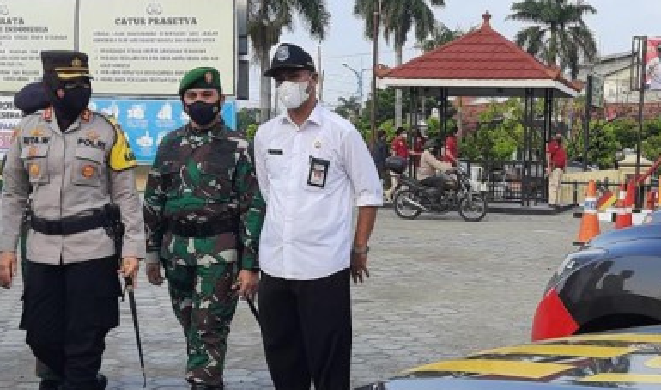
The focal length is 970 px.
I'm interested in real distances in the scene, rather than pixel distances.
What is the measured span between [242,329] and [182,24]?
15.0 meters

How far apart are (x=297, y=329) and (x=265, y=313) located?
171mm

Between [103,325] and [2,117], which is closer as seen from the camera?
[103,325]

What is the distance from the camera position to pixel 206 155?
4.68 m

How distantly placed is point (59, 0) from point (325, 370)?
19642mm

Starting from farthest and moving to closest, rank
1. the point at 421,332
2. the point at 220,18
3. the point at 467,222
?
the point at 220,18 > the point at 467,222 > the point at 421,332

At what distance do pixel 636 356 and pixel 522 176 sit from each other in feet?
62.7

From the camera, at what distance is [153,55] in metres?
21.4

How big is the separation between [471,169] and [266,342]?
54.9ft

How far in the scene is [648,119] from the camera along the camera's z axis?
37358mm

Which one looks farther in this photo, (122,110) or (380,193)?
(122,110)

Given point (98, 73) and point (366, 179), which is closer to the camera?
point (366, 179)

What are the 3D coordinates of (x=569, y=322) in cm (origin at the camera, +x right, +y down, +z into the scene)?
(93, 49, 373)

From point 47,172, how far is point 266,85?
31.8 metres

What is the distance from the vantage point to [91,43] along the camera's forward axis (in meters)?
22.0

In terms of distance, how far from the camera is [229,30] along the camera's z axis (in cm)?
2108

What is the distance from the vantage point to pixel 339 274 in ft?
14.1

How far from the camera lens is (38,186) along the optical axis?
4.57 meters

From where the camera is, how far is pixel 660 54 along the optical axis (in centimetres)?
2123

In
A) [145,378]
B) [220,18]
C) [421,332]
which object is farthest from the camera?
[220,18]

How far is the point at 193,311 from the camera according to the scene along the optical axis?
471 centimetres

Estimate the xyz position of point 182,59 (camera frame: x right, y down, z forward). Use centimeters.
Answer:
(-324, -299, 2141)

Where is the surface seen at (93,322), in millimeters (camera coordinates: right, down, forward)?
(-1074, 575, 4507)
